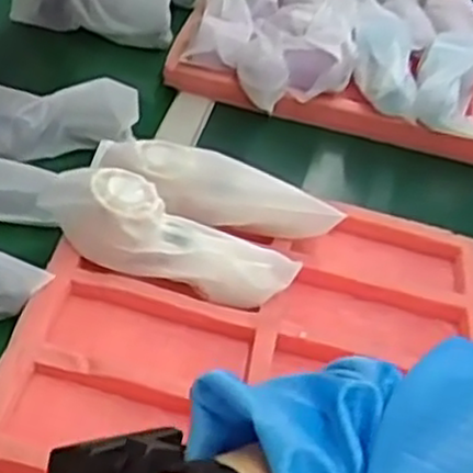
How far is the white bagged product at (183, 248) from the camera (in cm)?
60.5
